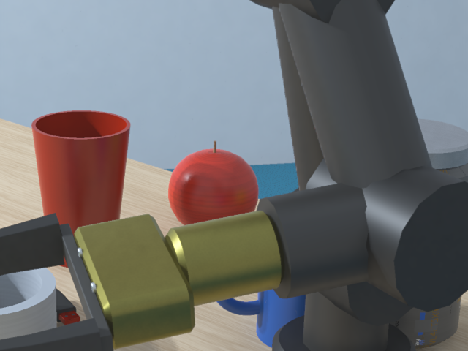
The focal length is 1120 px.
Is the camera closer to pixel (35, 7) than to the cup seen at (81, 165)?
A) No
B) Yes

A)

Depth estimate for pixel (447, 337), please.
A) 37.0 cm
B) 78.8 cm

B)

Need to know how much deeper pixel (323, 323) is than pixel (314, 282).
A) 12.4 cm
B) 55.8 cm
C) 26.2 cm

A)

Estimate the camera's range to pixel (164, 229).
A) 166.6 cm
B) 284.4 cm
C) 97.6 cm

C)

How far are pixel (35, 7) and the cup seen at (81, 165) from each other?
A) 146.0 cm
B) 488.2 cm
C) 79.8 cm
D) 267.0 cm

D)

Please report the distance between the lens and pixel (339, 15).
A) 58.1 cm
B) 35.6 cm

A)

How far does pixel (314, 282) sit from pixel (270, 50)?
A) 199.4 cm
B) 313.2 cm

B)

